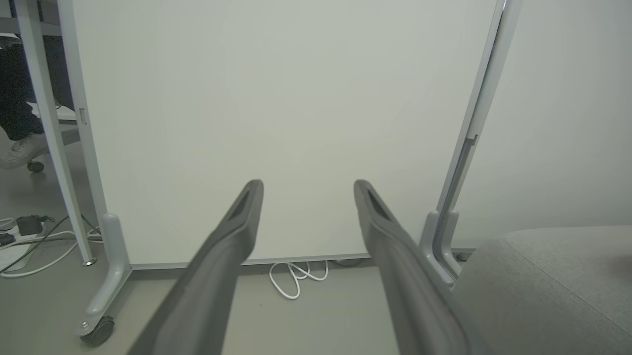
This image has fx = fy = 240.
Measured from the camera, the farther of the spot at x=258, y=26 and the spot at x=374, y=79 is the spot at x=374, y=79.
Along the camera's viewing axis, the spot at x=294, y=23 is 0.537 m out.
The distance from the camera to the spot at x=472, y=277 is 0.540 m.
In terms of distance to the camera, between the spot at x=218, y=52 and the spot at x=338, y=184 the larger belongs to the spot at x=338, y=184.
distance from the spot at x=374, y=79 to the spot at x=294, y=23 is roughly 0.233 m
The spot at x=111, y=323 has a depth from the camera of 0.556 m.
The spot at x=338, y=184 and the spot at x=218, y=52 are 0.449 m apart.
